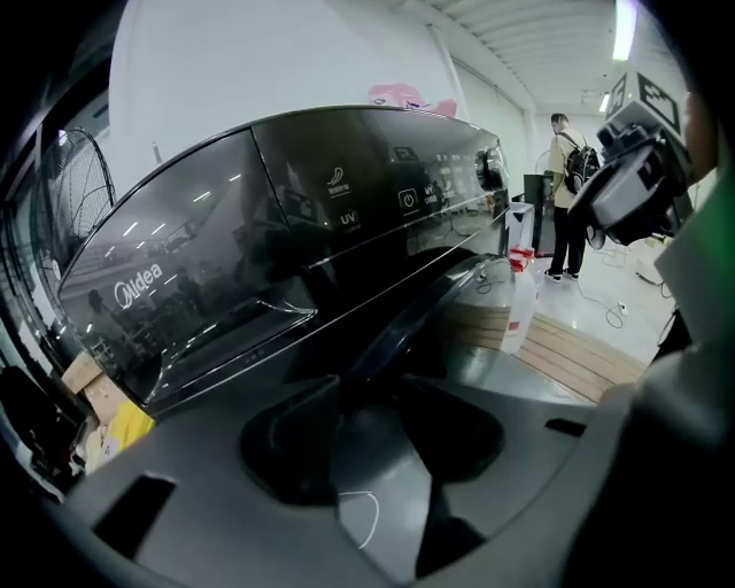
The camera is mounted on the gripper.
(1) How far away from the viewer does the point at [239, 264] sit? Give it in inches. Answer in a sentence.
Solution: Measured from the camera, the point at [239, 264] is 3.3 in away.
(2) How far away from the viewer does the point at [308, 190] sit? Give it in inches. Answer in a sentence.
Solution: Measured from the camera, the point at [308, 190] is 3.5 in away.
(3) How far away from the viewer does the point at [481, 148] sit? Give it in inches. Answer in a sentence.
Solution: Measured from the camera, the point at [481, 148] is 6.2 in away.
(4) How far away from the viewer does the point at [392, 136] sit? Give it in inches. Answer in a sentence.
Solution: Measured from the camera, the point at [392, 136] is 3.9 in away.
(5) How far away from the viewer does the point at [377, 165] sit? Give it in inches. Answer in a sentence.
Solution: Measured from the camera, the point at [377, 165] is 4.0 in away.
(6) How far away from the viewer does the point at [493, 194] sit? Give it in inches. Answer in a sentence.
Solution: Measured from the camera, the point at [493, 194] is 7.7 in away.
